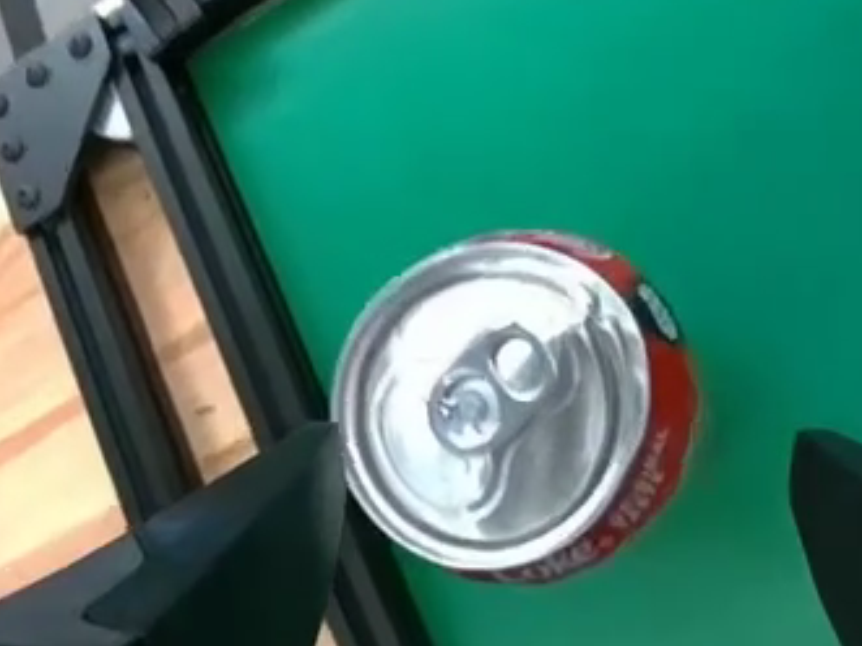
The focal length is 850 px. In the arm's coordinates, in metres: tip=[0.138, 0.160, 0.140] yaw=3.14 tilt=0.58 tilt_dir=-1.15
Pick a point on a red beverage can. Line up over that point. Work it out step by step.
Red beverage can: at (511, 405)
Going straight down, the gripper lands at: (594, 462)
Error right in the picture ≈ -0.013 m
Error up in the picture ≈ 0.009 m
Picture right, in the arm's axes = (cos(yaw), sin(yaw)) = (cos(3.14), sin(3.14)) = (-1.000, 0.002)
Picture up, in the arm's axes = (-sin(yaw), cos(yaw)) = (-0.002, -1.000)
Move = error right · picture right + error up · picture up = -0.013 · (-1.000, 0.002) + 0.009 · (-0.002, -1.000) = (0.013, -0.009) m
Goal = tip + move = (0.138, 0.160) + (0.013, -0.009) = (0.151, 0.151) m
Length of the move = √(0.013² + (-0.009)²) = 0.016 m
Lined up already (within 0.02 m)? 0.016 < 0.02, so yes
